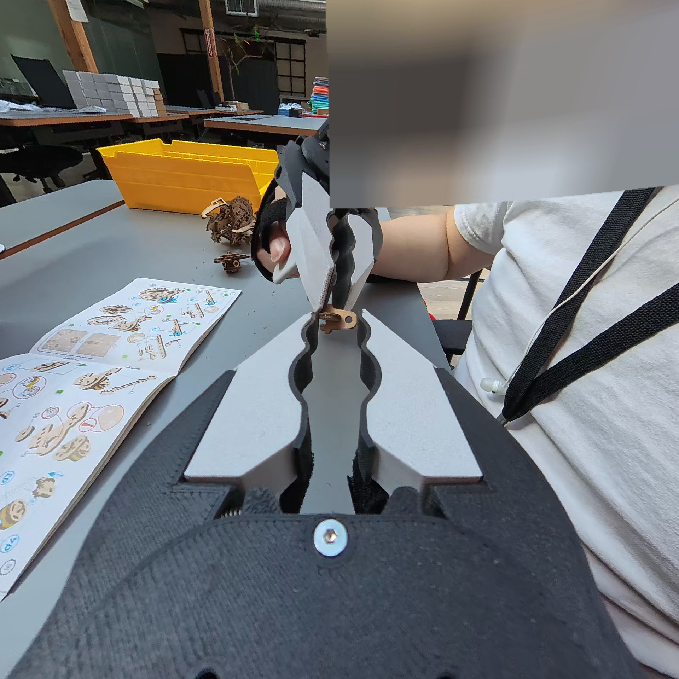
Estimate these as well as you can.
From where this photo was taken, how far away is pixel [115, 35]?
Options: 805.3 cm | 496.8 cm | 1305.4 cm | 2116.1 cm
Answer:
496.8 cm
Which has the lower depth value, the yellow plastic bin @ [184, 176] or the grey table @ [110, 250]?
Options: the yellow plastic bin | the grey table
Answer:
the grey table
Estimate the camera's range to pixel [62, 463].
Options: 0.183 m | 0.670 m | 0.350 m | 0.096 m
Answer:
0.183 m
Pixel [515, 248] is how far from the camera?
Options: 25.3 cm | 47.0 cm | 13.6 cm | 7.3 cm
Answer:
25.3 cm
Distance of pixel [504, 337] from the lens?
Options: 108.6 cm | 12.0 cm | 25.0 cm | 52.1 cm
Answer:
25.0 cm
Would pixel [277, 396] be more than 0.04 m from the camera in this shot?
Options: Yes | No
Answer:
Yes
